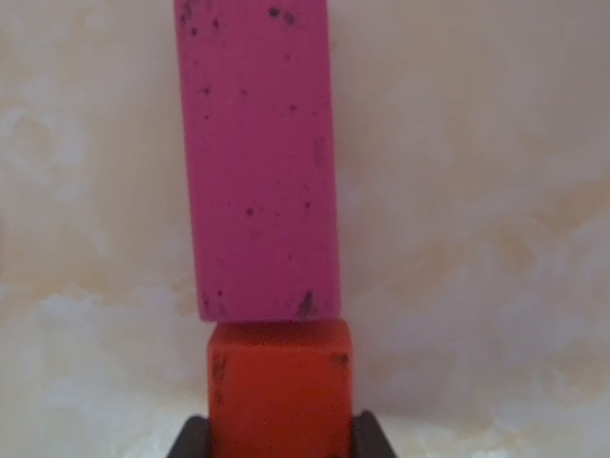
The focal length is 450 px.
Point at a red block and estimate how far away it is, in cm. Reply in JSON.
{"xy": [281, 393], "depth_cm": 8.5}
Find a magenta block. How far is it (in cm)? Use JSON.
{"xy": [258, 143], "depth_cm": 8.6}
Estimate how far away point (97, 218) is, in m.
0.105
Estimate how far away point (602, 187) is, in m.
0.094
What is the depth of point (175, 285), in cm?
10.5
